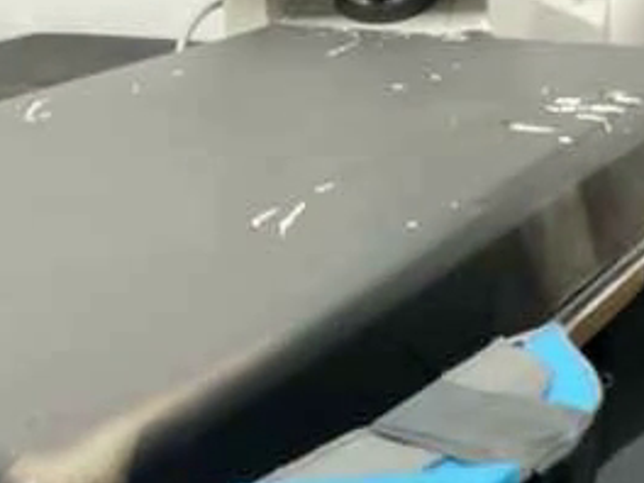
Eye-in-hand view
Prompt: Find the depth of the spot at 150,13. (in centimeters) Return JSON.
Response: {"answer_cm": 109.6}

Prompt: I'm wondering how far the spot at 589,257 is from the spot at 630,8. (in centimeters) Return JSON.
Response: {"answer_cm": 53.4}

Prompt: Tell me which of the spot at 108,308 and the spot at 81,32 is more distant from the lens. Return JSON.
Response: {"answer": "spot at 81,32"}

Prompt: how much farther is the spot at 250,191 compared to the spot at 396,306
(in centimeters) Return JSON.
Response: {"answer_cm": 6.4}

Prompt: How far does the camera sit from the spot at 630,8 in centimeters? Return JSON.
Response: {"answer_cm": 81.7}

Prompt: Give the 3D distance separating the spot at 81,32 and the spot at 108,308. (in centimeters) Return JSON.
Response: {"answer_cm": 92.9}

